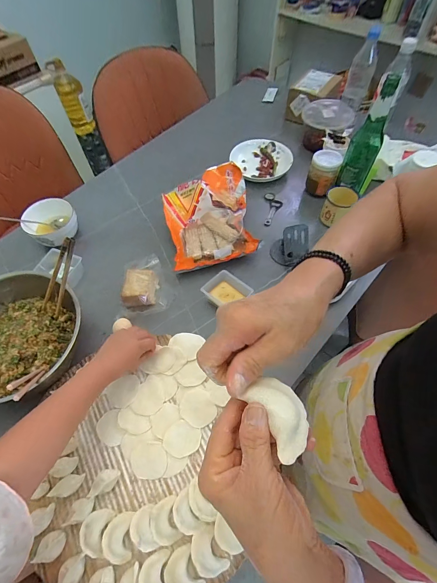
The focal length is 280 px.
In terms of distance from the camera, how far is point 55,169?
1070 millimetres

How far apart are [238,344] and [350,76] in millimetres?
1018

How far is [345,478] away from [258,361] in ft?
0.897

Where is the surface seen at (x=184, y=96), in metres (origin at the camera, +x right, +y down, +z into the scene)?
(-0.129, -0.700, 1.187)

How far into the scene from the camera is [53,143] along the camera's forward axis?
103.4 cm

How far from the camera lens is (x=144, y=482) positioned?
412mm

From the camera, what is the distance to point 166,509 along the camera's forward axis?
1.223 ft

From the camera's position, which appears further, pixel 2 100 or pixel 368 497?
pixel 2 100

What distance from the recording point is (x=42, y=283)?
0.593 metres

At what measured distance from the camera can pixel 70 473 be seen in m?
0.408

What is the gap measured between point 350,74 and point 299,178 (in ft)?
0.980

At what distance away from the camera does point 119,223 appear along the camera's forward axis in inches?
30.80

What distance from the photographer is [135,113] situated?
41.70 inches

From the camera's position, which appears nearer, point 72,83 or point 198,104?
point 198,104

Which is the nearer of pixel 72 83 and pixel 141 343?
pixel 141 343

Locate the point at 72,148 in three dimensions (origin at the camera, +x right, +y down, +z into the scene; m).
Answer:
(-0.893, -0.824, 1.845)

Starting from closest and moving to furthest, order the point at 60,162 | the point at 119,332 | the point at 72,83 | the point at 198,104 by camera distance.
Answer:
the point at 119,332 < the point at 60,162 < the point at 198,104 < the point at 72,83

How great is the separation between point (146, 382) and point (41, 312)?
264mm

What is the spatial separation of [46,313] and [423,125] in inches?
81.34

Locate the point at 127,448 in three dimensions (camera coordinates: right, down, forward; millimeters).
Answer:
(-155, 273, 436)

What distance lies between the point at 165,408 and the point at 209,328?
0.627ft

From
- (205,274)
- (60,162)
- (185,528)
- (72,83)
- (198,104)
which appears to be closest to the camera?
(185,528)

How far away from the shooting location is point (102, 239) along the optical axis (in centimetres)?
74.3
